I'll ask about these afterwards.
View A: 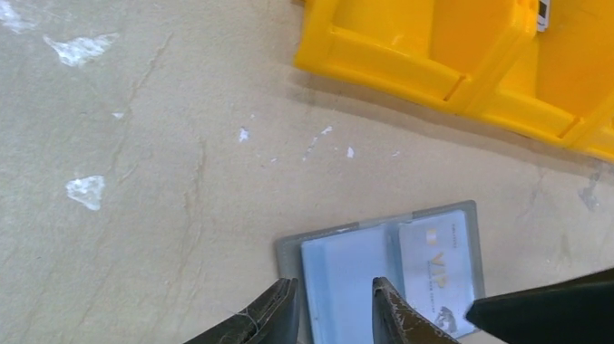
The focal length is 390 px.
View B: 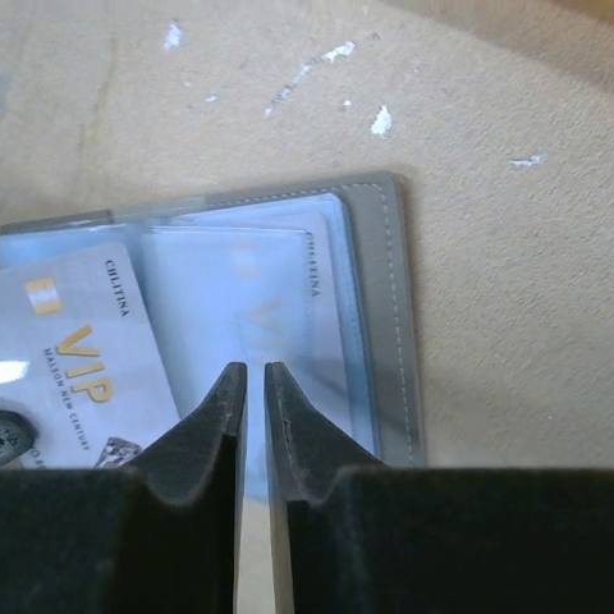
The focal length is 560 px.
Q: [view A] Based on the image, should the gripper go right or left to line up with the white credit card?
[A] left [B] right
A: B
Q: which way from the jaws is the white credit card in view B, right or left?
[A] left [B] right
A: A
